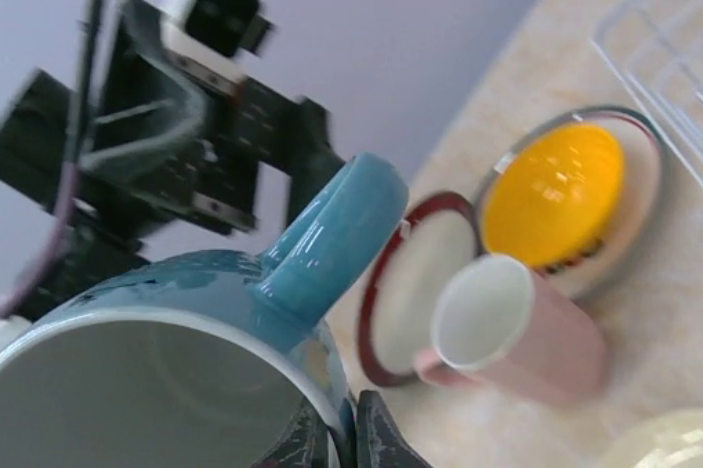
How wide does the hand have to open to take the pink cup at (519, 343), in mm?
Best guess: 80 mm.
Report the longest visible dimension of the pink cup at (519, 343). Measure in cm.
Looks like 12.2 cm.
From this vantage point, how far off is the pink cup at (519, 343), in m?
It's 0.362 m away.
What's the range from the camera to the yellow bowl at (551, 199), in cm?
Somewhere near 48.3 cm.
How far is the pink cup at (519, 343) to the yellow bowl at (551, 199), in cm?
That's roughly 17.5 cm.
